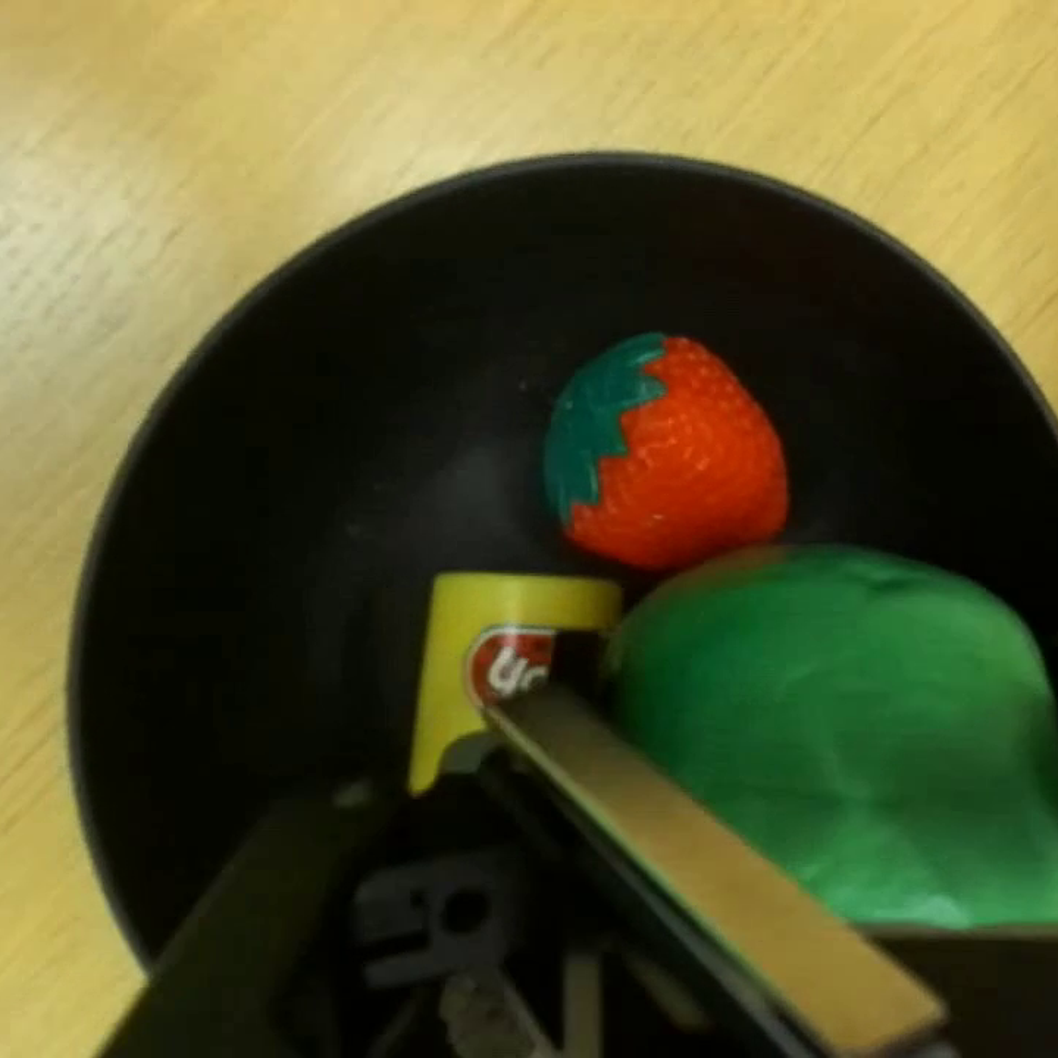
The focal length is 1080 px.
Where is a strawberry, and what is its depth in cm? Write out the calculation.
Position in the image: (663, 457)
Edge pixels: (547, 487), (767, 417)
Span in pixels = sqrt((767 - 547)^2 + (487 - 417)^2) = 231 px
True span: about 4.4 cm
Distance from the camera = focal length * true span / span in pixels = 1080 * 4.4 / 231 = 20.6 cm
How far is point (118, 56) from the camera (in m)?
0.210
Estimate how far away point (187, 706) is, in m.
0.185
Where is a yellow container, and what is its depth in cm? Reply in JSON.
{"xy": [500, 614], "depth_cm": 19.6}
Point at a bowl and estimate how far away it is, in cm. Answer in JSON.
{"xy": [331, 475], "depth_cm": 20.4}
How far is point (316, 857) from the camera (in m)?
0.098
